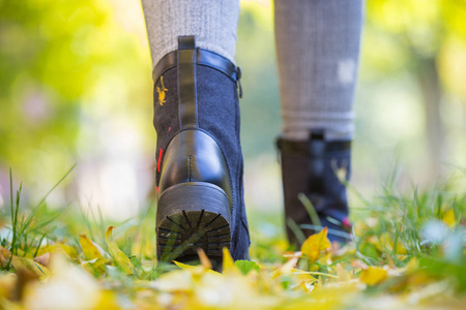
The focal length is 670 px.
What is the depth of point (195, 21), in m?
0.649
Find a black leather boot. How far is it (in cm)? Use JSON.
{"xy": [198, 156], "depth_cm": 59.8}
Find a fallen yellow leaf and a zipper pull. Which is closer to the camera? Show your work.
Fallen yellow leaf: pixel (118, 253), depth ≈ 55.2 cm
Zipper pull: pixel (238, 81), depth ≈ 70.4 cm
Compare the depths: 55.2 < 70.4
Closer to the camera: fallen yellow leaf
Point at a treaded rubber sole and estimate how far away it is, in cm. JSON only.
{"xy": [193, 222], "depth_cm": 57.2}
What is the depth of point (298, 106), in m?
0.844
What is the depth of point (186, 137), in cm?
61.3
